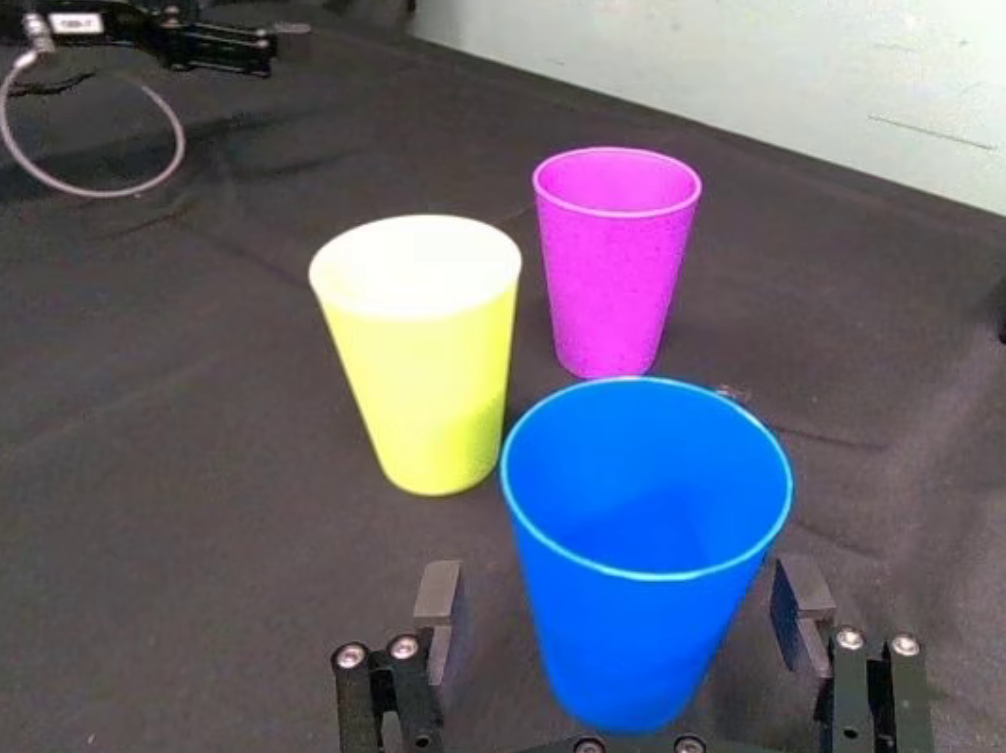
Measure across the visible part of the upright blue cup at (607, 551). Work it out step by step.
True size ≈ 8.4 cm
Opposite edges: (545, 668), (697, 385)
Size in pixels = √((697 − 545)² + (668 − 385)²) = 321 px
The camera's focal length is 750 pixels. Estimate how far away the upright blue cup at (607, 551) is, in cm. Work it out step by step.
Distance = focal length × true size / size in pixels = 750 × 8.4 / 321 = 19.6 cm
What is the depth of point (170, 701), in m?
0.205
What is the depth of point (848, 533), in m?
0.259
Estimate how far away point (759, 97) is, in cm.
80.6
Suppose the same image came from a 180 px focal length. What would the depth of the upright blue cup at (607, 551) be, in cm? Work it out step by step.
Distance = focal length × true size / size in pixels = 180 × 8.4 / 321 = 4.7 cm
